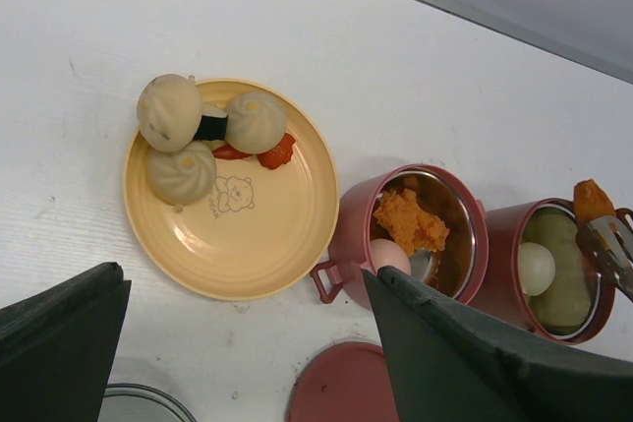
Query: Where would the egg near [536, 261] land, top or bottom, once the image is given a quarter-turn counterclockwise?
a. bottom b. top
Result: b. top
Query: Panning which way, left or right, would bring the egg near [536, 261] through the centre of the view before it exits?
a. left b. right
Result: b. right
